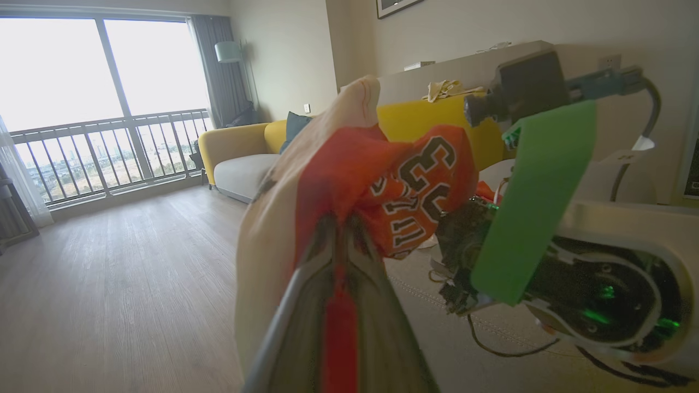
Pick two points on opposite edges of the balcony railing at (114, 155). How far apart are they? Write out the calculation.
Real size ≈ 78.4 cm
Edge pixels: (109, 119), (119, 189)
Size in the image = sqrt((119 - 109)^2 + (189 - 119)^2) = 71 px
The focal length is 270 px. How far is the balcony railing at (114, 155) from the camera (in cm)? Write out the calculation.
Depth = focal length * real size / size in the image = 270 * 78.4 / 71 = 298.1 cm
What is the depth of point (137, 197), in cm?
302.8
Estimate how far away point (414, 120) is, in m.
1.502
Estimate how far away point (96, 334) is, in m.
0.960
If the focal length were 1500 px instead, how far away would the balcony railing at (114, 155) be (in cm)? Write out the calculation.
Depth = focal length * real size / size in the image = 1500 * 78.4 / 71 = 1656.3 cm
